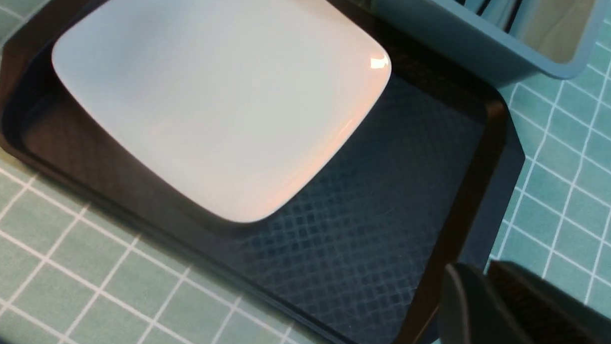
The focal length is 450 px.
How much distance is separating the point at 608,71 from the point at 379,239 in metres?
0.377

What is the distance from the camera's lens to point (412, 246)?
0.416m

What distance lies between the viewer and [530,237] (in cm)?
44.4

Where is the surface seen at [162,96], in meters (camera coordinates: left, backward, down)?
(0.129, -0.414, -0.068)

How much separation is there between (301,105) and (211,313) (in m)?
0.202

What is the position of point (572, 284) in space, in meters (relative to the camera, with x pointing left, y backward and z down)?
(-0.261, -0.435, 0.110)

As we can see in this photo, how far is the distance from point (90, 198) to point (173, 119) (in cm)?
9.6

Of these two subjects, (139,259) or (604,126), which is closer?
(139,259)

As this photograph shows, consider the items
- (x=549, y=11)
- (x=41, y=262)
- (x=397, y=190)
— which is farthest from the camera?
(x=549, y=11)

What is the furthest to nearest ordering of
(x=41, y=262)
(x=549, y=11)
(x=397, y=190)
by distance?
1. (x=549, y=11)
2. (x=397, y=190)
3. (x=41, y=262)

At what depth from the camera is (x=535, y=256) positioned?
1.438 feet

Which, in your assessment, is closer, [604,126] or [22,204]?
[22,204]

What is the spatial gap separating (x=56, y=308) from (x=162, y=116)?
175 millimetres

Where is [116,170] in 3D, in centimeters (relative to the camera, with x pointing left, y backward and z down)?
(16.0, -39.0, -0.2)

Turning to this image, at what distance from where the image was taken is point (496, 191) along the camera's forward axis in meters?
0.419

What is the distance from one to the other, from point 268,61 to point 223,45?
45 millimetres

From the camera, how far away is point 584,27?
0.430m

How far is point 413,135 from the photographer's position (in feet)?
1.503

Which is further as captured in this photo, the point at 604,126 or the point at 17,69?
the point at 604,126

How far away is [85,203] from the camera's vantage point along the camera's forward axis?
1.238 ft

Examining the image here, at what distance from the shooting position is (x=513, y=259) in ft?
1.421

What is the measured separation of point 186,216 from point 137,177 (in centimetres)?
5.4

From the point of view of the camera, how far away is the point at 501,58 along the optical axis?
432 millimetres
